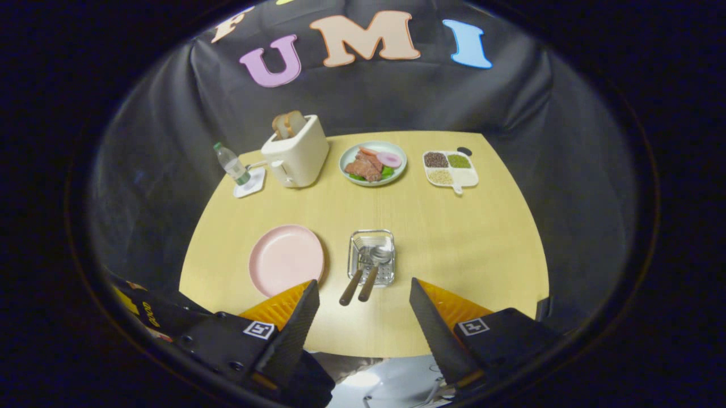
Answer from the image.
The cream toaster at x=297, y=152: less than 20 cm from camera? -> no
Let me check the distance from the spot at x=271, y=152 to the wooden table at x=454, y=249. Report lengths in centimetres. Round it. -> 53 cm
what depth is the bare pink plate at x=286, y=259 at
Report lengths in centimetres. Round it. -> 42 cm
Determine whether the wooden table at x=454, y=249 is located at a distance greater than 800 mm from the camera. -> no
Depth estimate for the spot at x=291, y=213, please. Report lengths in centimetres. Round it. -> 51 cm
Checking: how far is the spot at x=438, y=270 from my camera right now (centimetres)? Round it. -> 36 cm
